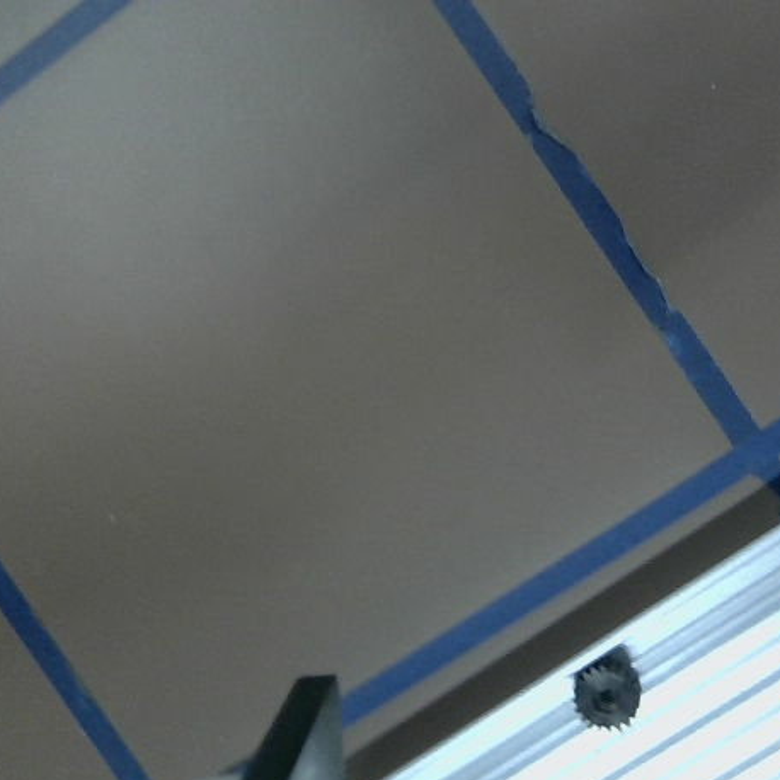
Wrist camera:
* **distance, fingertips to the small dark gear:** 9 cm
